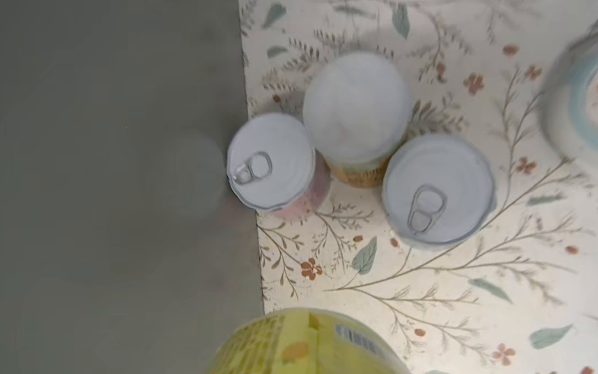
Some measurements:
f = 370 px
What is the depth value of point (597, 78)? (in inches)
10.8 inches
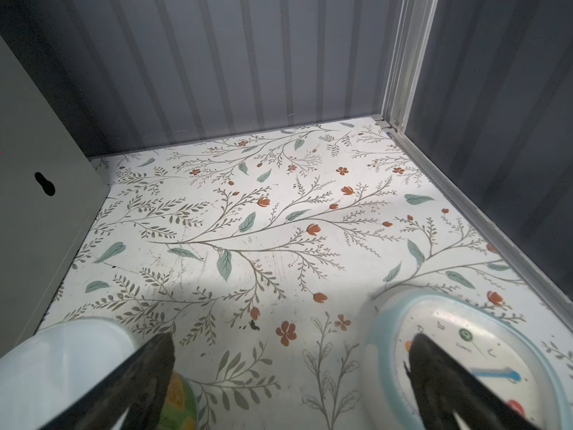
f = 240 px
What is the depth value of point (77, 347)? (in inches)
4.5 inches
